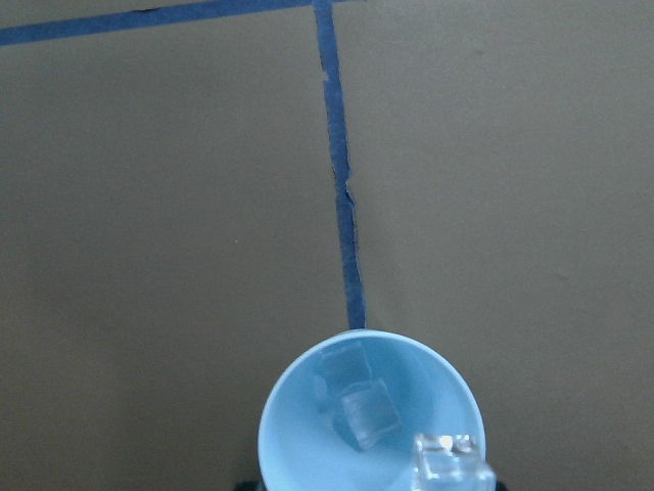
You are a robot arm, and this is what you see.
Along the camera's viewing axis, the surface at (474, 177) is 24.6 cm out.
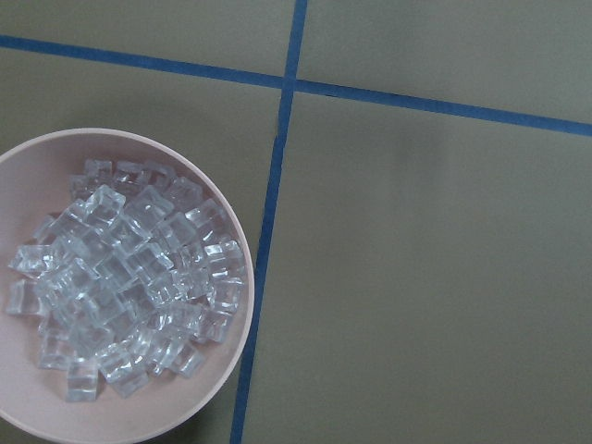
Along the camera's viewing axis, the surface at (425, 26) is 35.9 cm out.
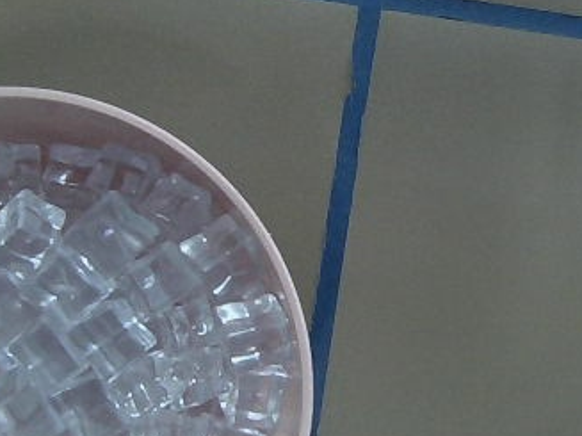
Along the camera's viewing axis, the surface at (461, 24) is 36.3 cm out.
